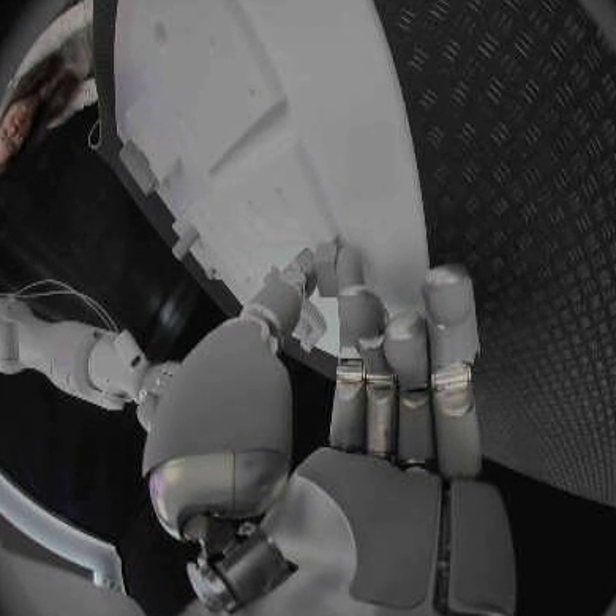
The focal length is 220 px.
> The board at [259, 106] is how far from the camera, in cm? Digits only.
8.5
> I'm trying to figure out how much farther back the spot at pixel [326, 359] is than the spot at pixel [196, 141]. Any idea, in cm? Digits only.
20.6
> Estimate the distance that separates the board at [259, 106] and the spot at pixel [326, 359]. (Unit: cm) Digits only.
29.5
